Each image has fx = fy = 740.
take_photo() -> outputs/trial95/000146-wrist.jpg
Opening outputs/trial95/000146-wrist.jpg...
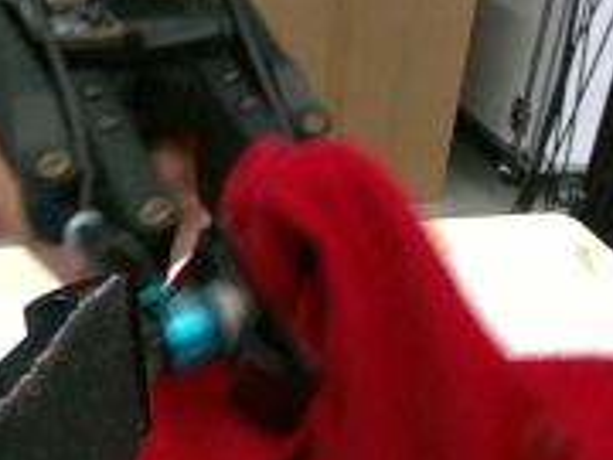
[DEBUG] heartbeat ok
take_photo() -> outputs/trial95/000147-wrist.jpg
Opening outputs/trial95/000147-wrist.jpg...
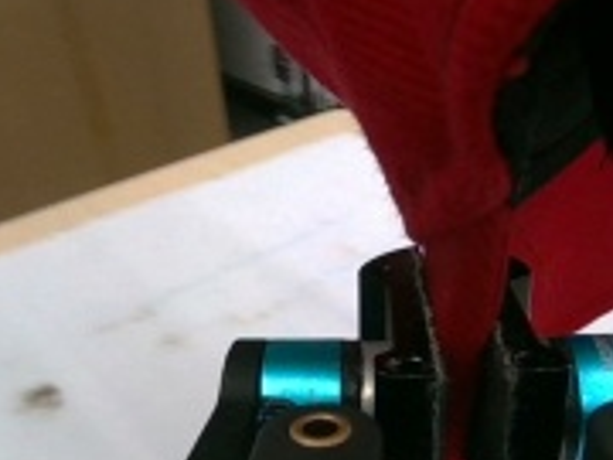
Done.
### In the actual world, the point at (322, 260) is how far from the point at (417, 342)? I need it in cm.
39.9

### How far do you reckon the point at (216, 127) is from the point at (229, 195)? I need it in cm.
158.9

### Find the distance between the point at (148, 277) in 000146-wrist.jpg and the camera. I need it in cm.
15.2

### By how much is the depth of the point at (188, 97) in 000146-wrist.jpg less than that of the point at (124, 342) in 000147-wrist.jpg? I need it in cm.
23.5

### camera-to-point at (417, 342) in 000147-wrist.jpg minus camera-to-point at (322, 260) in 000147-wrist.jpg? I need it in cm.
-39.8

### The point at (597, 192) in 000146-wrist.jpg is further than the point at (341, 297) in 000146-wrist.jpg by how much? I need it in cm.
128.9

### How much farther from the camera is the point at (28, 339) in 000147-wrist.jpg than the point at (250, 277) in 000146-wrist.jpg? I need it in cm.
29.9

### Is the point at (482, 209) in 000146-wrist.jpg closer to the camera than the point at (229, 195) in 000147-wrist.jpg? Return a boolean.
false

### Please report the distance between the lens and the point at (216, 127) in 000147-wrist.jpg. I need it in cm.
214.1

